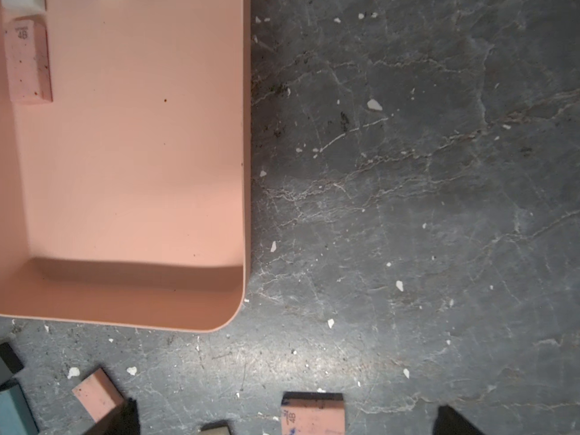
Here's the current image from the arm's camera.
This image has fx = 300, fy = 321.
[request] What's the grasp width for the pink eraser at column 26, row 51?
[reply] About 27 mm.
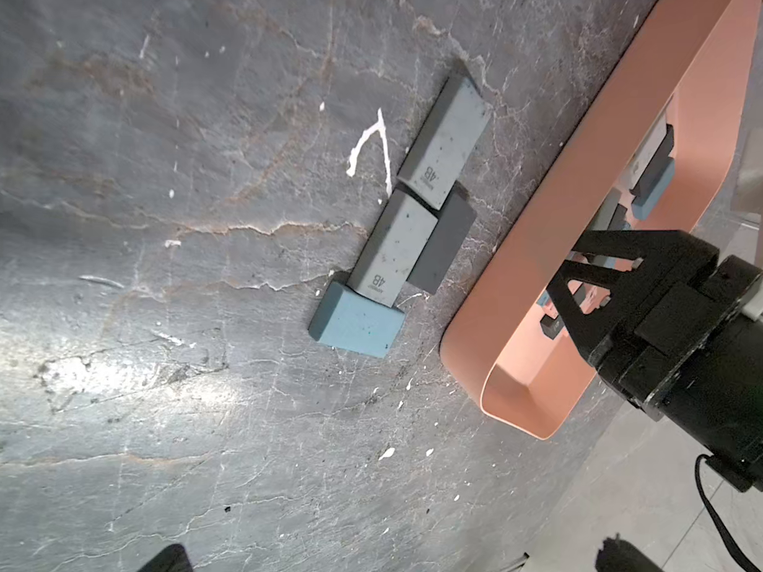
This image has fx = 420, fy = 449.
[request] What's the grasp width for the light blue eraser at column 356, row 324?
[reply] About 24 mm.
